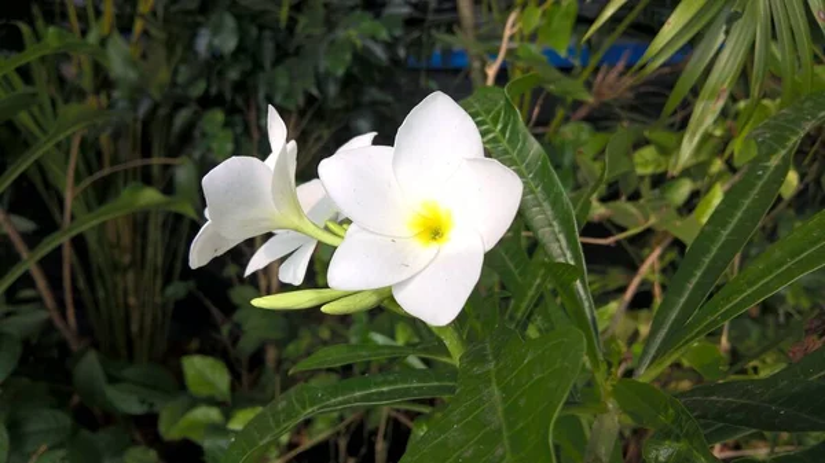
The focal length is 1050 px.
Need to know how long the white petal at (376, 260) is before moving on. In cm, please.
About 4cm

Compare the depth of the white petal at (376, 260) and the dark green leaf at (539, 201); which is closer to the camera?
The white petal

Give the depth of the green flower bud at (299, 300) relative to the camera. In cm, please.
About 41cm

